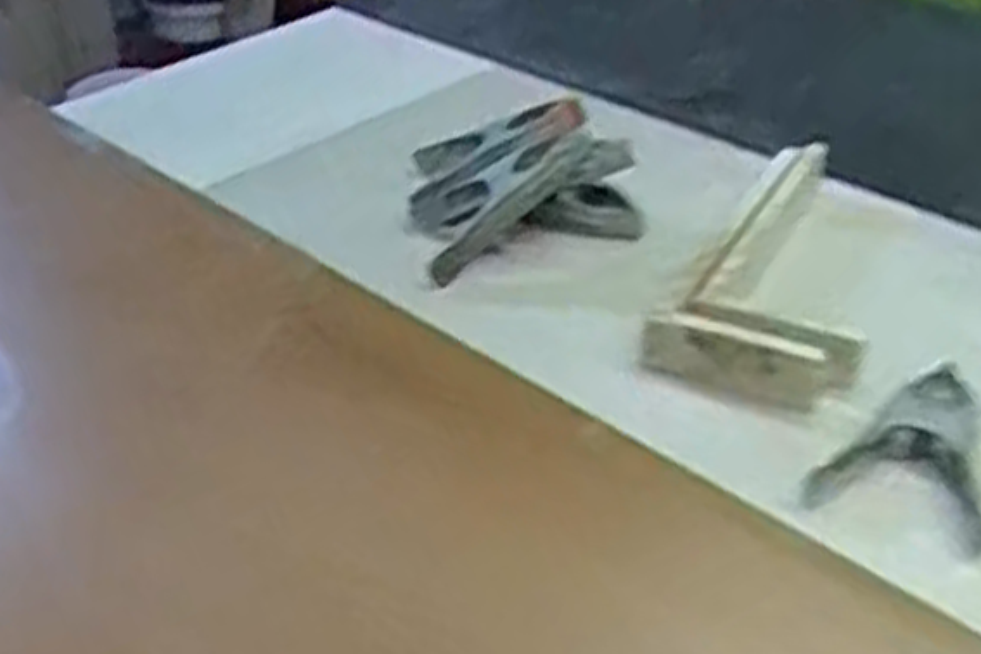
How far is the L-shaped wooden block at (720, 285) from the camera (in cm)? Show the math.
Edges: (806, 144), (806, 414)
Physical span ≈ 20.5 cm
Span in pixels = 414 − 144 = 270 px
Focal length ≈ 1280 px
Depth = focal length × physical span ÷ span in pixels = 1280 × 20.5 ÷ 270 = 97.2 cm
